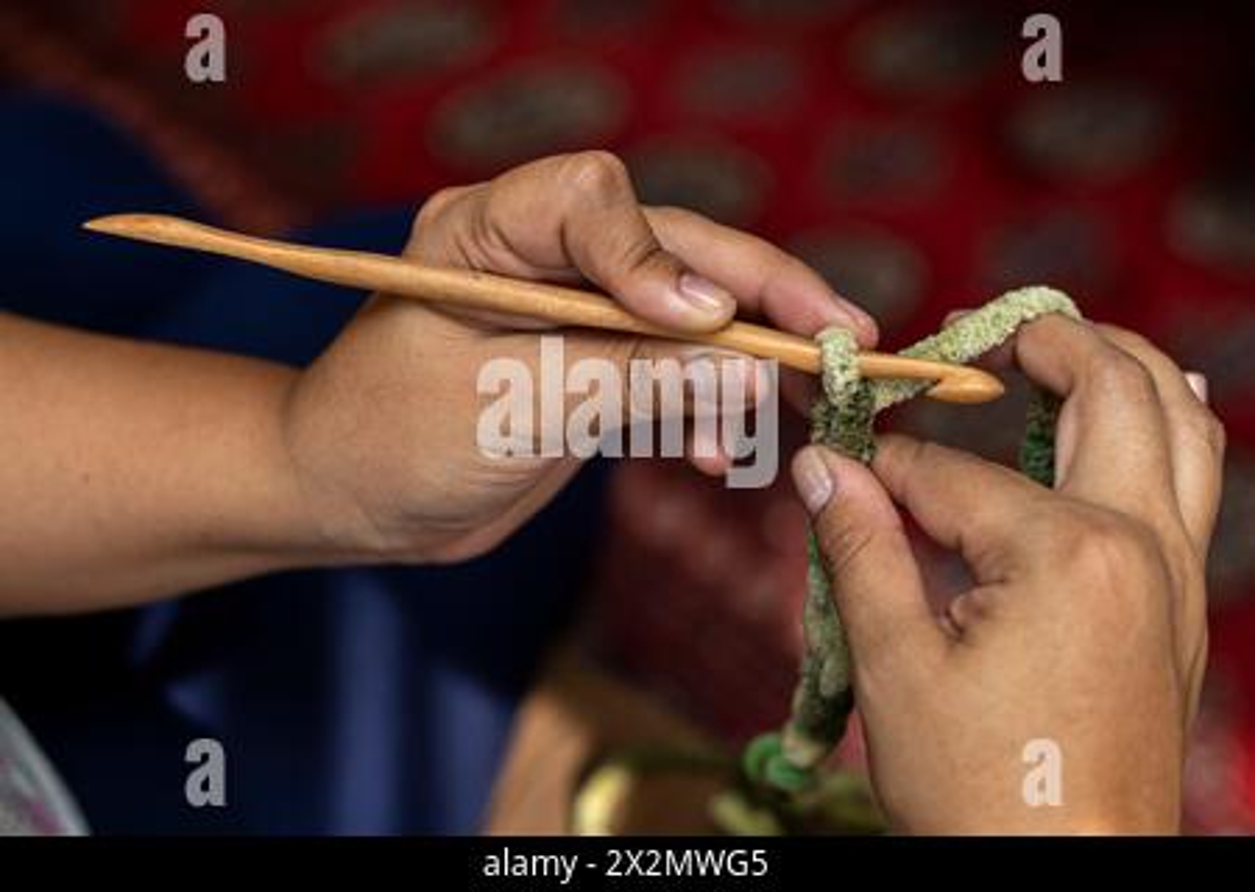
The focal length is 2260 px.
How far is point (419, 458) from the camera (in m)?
0.58
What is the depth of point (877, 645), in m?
0.48
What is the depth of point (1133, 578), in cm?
46.8
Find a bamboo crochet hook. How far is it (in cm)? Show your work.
Location: (528, 299)
Opposite edges: (85, 224), (997, 391)
Span in the image = √((997 - 85)² + (391 - 224)²) = 927 px
Physical span ≈ 21.5 cm
Distance = focal length · physical span / span in the image = 2260 · 21.5 / 927 = 52.4 cm
